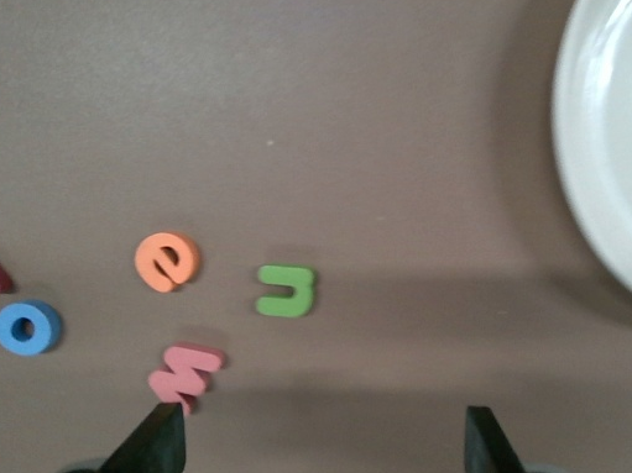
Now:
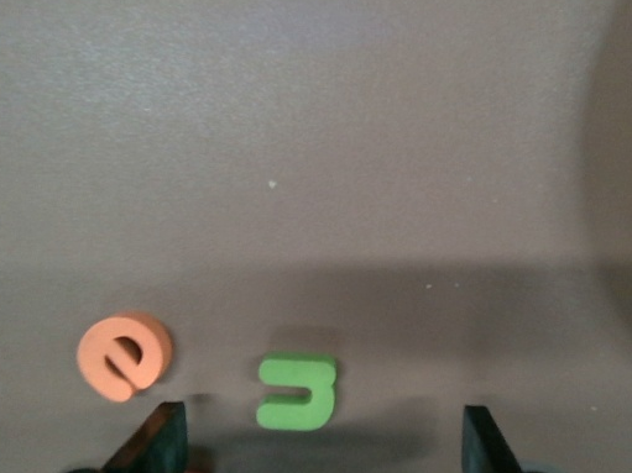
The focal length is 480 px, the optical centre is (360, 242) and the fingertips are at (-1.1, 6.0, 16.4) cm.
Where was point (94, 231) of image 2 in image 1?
[147, 174]
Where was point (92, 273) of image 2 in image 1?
[145, 203]
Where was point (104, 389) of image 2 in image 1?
[152, 283]
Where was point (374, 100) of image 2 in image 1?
[343, 84]
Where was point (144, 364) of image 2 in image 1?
[180, 267]
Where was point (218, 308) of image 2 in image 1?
[231, 229]
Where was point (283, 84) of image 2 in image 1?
[279, 72]
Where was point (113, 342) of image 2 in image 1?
[159, 250]
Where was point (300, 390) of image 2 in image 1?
[287, 288]
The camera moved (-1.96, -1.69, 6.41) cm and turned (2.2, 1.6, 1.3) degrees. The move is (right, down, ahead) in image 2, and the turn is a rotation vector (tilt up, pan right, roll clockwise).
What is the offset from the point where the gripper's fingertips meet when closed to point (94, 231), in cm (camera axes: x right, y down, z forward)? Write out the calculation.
Same point in image 1: (147, 174)
Lens distortion: small
Corrected for the turn = (147, 174) rotated by (-2.2, -1.6, -1.3) degrees = (130, 197)
Parallax in x = 130 - 94 = 36 px
Pixels from centre = 130 - 360 = -230 px
Depth = (focal length * move right - pixels from centre * move ahead) / parallax = (480 * (-1.96) - (-230) * 6.41) / 36 = (-940.8 - (-1474.3)) / 36 = 533.5 / 36 = 14.8 cm
Right of the camera = (x - centre x) * depth / focal length = (94 - 360) * 14.8 / 480 = -8.2 cm
Down from the camera = (y - centre y) * depth / focal length = (231 - 242) * 14.8 / 480 = -0.3 cm
Offset = (right, down, depth) - fingertips = (-8.2, -0.3, 14.8) - (-1.1, 6.0, 16.4) = (-7.1, -6.3, -1.6) cm
Would closing now pinch that exact spot? no
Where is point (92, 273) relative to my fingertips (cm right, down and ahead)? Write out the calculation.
Same point in image 1: (145, 203)
Lens distortion: small
Corrected for the turn = (145, 203) rotated by (-2.2, -1.6, -1.3) degrees = (129, 226)
Parallax in y = 226 - 273 = -47 px
Pixels from centre = 226 - 242 = -16 px
Depth = (focal length * move down - pixels from centre * move ahead) / parallax = (480 * (-1.69) - (-16) * 6.41) / (-47) = (-811.2 - (-102.56)) / (-47) = -708.64 / (-47) = 15.1 cm
Right of the camera = (x - centre x) * depth / focal length = (92 - 360) * 15.1 / 480 = -8.4 cm
Down from the camera = (y - centre y) * depth / focal length = (273 - 242) * 15.1 / 480 = 1.0 cm
Offset = (right, down, depth) - fingertips = (-8.4, 1.0, 15.1) - (-1.1, 6.0, 16.4) = (-7.3, -5.0, -1.3) cm
Would closing now pinch that exact spot? no
